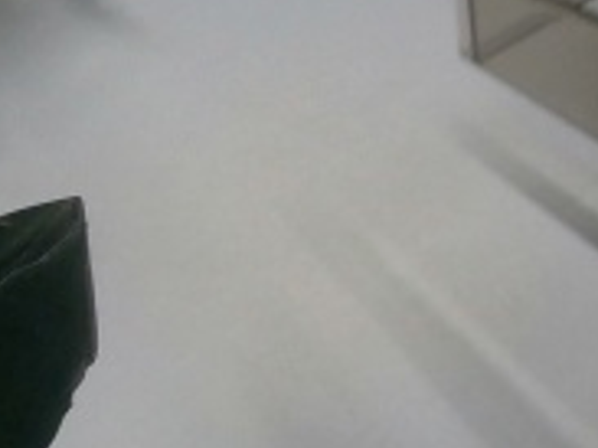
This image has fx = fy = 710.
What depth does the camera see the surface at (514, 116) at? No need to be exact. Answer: 27 cm
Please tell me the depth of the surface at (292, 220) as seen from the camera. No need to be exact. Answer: 25 cm
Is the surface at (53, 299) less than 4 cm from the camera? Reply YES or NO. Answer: NO
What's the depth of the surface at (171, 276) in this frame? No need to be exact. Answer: 25 cm
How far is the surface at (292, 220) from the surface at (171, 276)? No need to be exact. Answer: 5 cm
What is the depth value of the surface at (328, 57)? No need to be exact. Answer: 32 cm
